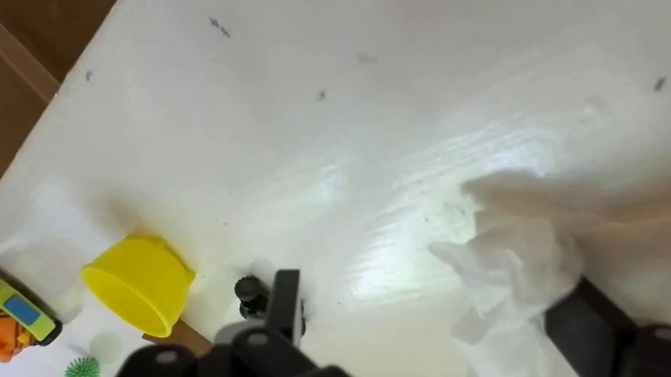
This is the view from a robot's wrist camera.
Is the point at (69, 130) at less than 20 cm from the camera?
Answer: No
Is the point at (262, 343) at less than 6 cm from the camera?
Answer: No
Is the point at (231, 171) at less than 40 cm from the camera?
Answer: Yes
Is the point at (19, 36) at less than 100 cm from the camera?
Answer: No
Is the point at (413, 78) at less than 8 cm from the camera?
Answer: No
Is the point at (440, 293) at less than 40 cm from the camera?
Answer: Yes
